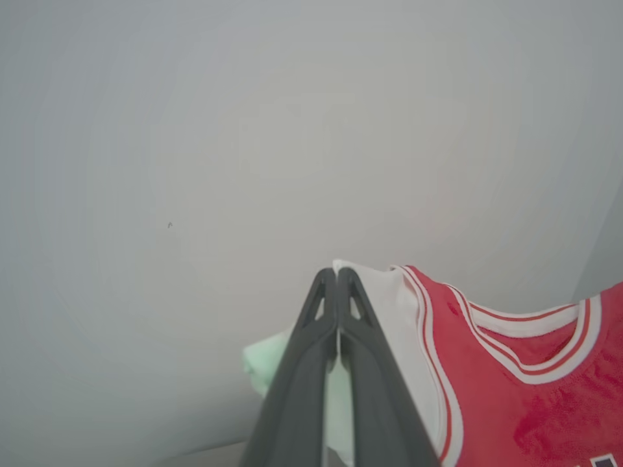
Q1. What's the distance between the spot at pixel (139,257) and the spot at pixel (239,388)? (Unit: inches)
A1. around 12.5 in

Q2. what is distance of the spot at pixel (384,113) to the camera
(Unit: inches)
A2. around 16.7 in

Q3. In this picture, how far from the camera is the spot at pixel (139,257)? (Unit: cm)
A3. around 45.9 cm

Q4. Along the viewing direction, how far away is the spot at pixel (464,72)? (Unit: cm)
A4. around 41.3 cm

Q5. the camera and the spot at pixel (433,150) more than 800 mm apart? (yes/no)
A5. no

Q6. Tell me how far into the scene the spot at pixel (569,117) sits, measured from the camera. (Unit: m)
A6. around 0.456 m

